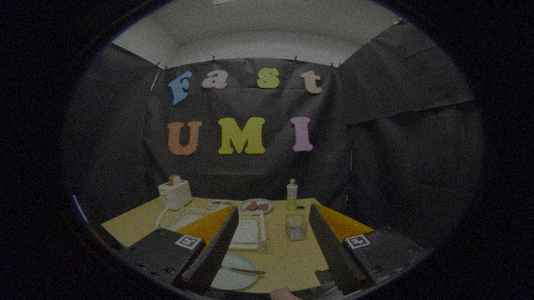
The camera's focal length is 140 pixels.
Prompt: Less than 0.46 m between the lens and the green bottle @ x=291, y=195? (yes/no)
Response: No.

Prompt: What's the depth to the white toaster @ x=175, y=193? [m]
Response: Roughly 0.627 m.

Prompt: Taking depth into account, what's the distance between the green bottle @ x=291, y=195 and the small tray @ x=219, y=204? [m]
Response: Roughly 0.452 m.

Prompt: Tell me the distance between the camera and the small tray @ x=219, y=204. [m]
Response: Roughly 0.794 m.

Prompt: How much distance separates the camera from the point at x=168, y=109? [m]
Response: Roughly 0.980 m.

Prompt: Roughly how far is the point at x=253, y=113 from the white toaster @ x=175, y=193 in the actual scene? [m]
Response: Roughly 0.852 m.

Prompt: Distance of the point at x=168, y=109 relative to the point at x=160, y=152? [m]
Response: Roughly 0.425 m.

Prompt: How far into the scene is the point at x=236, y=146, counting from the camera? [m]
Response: Roughly 1.045 m.

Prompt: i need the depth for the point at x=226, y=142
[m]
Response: Roughly 1.036 m.

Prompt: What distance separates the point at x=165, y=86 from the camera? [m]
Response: Roughly 0.983 m.

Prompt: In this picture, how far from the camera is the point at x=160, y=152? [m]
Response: Roughly 0.942 m.

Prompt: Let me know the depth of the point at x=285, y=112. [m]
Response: Roughly 1.101 m.

